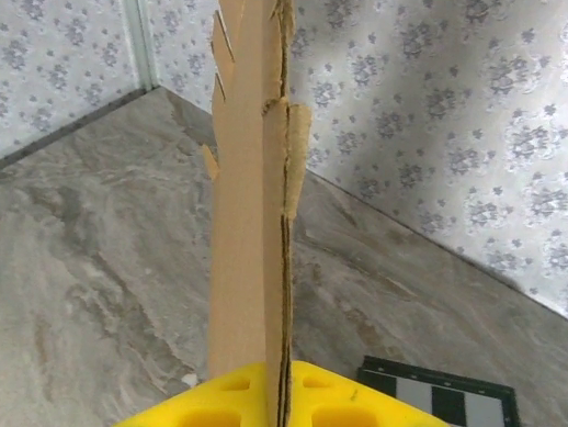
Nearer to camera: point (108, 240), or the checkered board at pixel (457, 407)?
checkered board at pixel (457, 407)
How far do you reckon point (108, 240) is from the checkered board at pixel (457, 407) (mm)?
532
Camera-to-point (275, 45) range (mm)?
75
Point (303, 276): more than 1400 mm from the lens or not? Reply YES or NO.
NO
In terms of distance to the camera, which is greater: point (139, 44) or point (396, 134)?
point (139, 44)
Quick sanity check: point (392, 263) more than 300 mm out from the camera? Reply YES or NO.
YES
